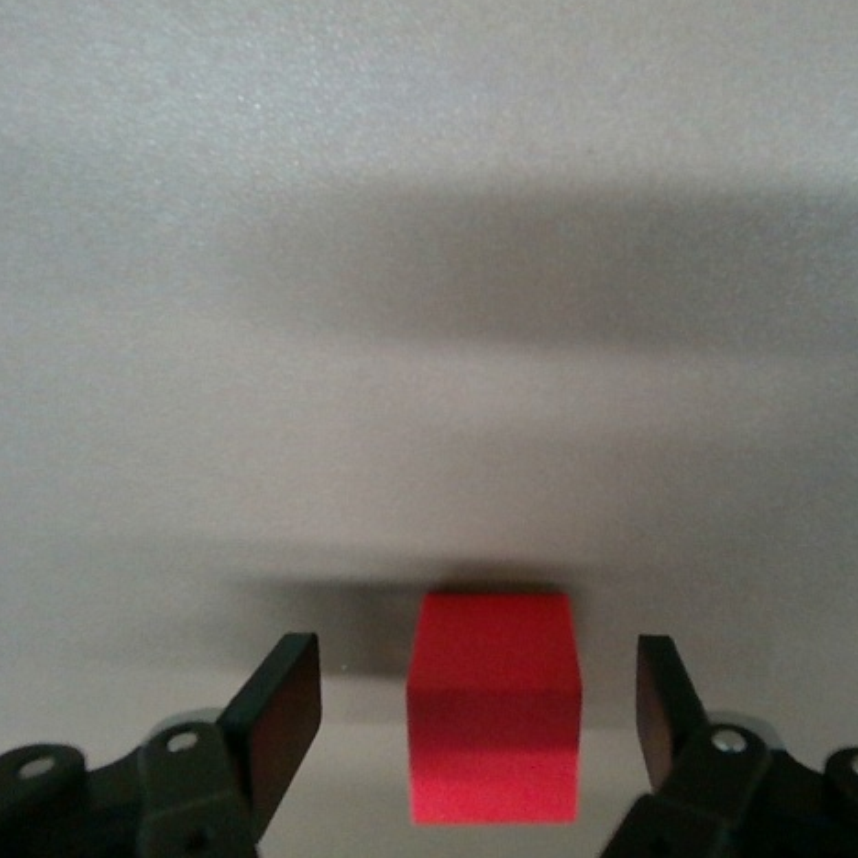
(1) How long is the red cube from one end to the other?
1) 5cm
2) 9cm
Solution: 1)
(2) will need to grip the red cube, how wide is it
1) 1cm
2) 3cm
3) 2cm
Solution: 2)
